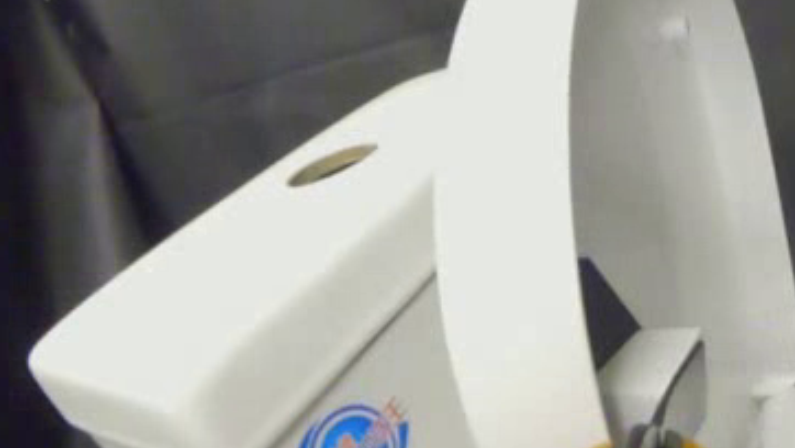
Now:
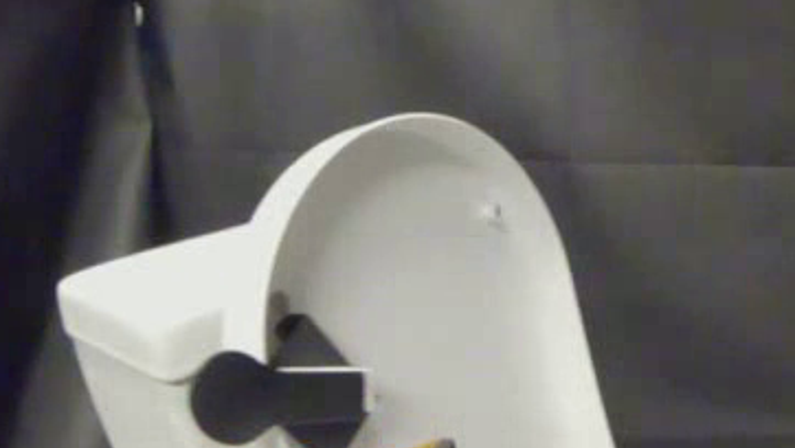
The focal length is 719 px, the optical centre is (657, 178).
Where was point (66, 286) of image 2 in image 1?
[54, 354]
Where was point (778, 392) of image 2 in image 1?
out of view
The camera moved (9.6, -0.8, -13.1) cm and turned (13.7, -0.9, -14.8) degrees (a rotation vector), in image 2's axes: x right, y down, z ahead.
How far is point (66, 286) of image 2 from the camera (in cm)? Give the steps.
Same point in image 1: (54, 354)
Lens distortion: too large to triangulate
Depth by eye ≈ 30.1 cm
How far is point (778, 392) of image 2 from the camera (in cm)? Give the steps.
Same point in image 1: out of view, so can't triangulate
Depth by eye ≈ 81.6 cm
